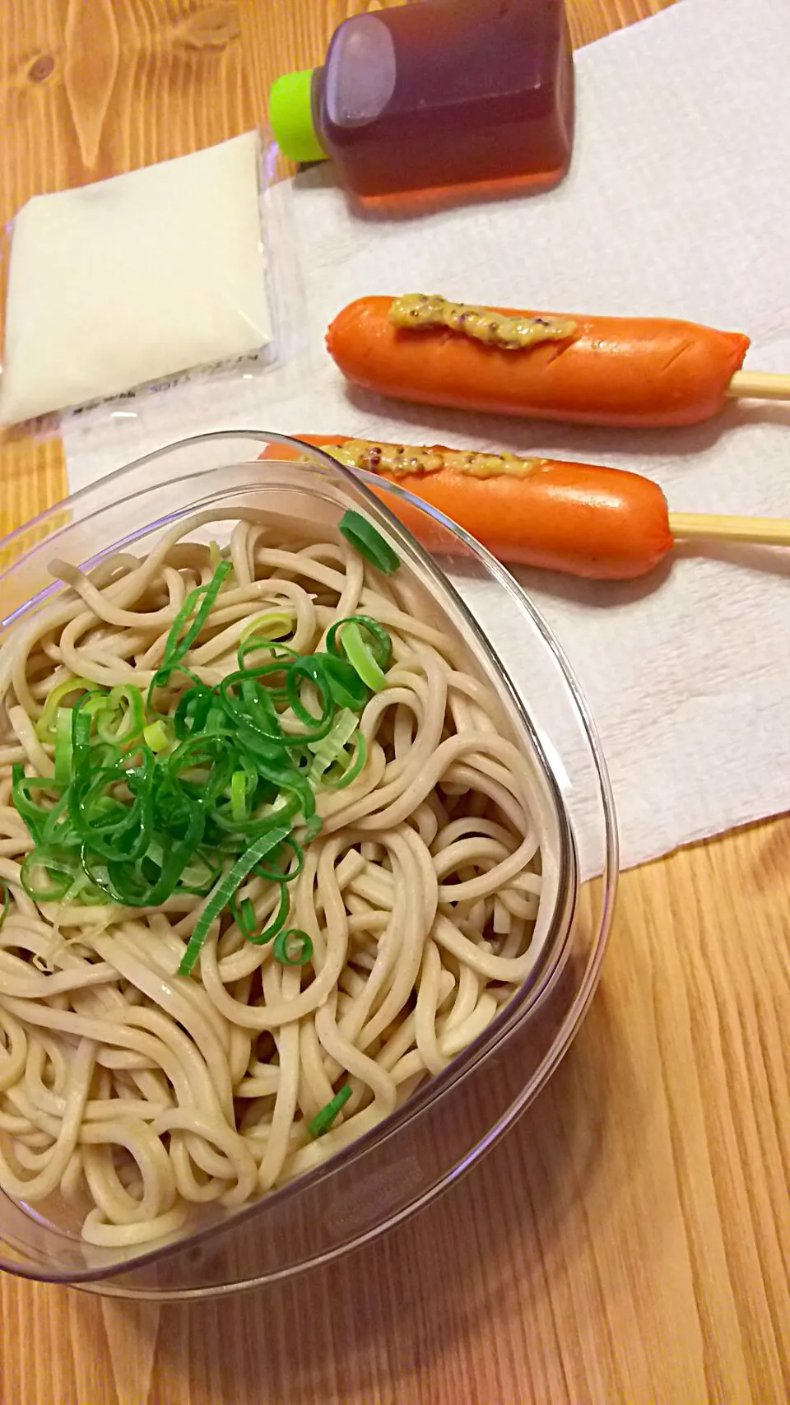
Input: From where this photo was taken, how far away is the grainy mustard topping near (428, 460) (centimetres)?
Output: 35.5 cm
Input: The green bottle cap — real length (centimetres)?
Output: 2.6 cm
Input: Which is the bigger of the two objects in reality, the red-orange sausage skin near (546, 369) or the grainy mustard topping near (428, 460)?
Output: the red-orange sausage skin
Input: More than 5.2 cm wide: is that true of the red-orange sausage skin near (546, 369)?
Output: nope
